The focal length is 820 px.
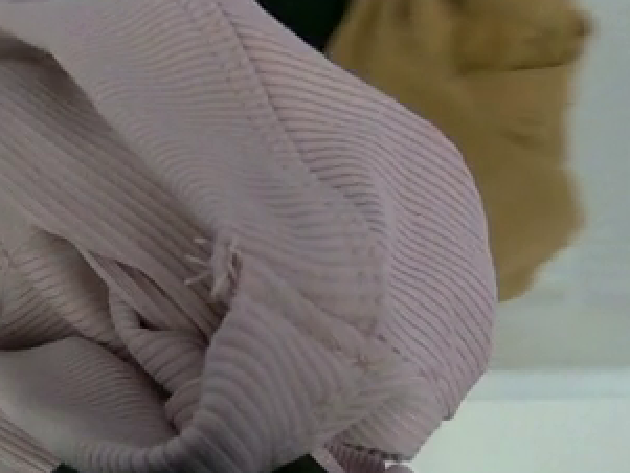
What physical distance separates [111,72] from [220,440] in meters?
0.051

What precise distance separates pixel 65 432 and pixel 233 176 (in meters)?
0.038

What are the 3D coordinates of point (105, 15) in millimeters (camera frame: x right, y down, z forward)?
(-29, -31, 114)

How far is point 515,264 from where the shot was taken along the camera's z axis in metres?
0.407

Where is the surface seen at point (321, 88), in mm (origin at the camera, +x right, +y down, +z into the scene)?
(1, -21, 119)

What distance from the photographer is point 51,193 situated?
108 mm

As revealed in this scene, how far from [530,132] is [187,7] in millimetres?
280

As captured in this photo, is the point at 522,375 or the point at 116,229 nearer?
the point at 116,229

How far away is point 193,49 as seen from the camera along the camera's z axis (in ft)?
0.373

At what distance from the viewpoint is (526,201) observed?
1.233 ft

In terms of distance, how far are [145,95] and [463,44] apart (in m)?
0.276

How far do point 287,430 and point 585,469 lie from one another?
0.448 m

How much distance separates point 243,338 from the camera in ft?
0.307

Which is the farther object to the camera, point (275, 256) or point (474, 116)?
point (474, 116)

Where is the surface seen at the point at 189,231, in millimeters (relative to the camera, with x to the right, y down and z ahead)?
(-17, -1, 107)

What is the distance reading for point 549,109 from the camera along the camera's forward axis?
0.380m

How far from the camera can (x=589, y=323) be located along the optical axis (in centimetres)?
47.1

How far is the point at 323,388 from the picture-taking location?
0.328 feet

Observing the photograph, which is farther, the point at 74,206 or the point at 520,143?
the point at 520,143

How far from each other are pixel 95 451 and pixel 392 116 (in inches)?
2.57

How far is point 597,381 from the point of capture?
1.280 ft
